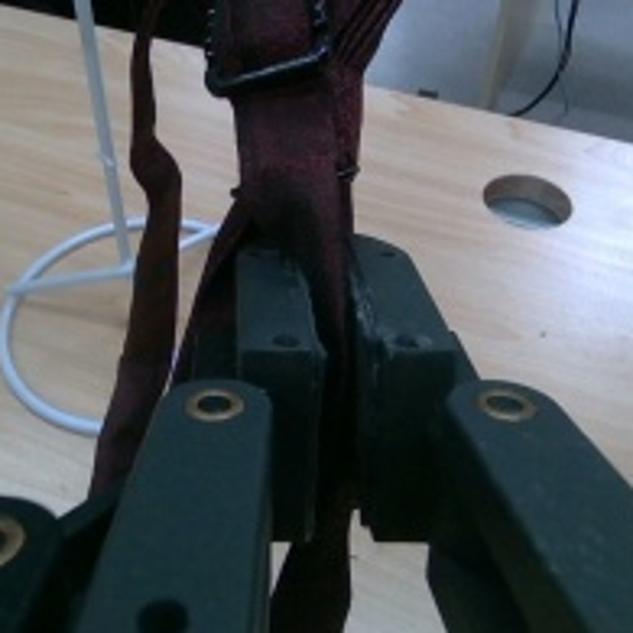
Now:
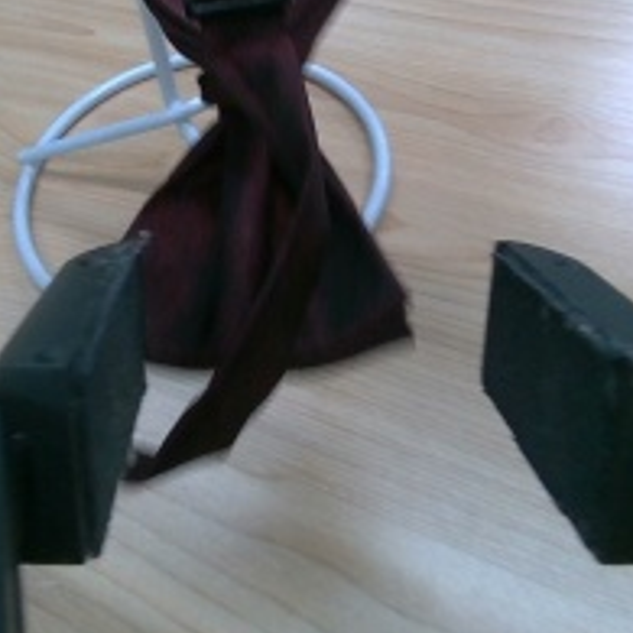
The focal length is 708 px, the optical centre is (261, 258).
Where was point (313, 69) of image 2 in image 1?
hidden
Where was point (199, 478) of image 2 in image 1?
hidden
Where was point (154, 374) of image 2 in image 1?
[94, 460]
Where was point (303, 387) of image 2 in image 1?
hidden
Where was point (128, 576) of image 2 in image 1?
hidden
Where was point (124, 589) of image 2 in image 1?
hidden
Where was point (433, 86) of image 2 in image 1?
hidden
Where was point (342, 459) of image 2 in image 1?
hidden
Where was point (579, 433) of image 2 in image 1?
on the gripper
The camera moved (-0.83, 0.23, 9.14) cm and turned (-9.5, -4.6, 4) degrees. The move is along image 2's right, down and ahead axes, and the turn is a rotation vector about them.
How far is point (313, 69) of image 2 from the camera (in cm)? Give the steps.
Same point in image 1: hidden, so can't triangulate
Estimated depth: about 27.7 cm
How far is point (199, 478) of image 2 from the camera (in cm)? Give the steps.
Same point in image 1: hidden, so can't triangulate
Estimated depth: about 19.2 cm
